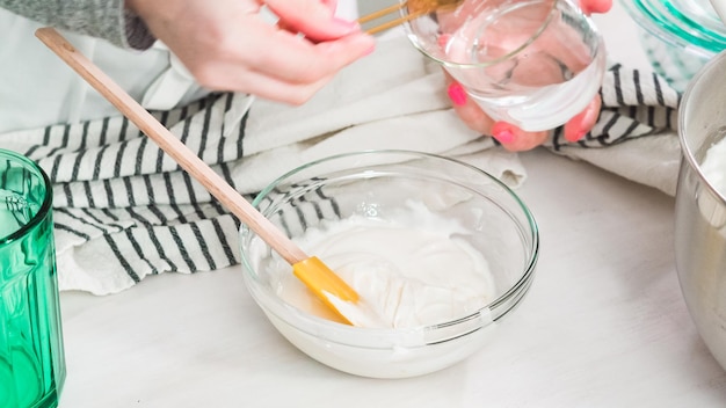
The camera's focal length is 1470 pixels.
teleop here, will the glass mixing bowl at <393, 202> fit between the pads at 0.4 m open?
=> yes
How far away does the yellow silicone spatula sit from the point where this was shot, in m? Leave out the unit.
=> 0.792
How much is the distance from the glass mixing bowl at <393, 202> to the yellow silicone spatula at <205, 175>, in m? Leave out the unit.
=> 0.141
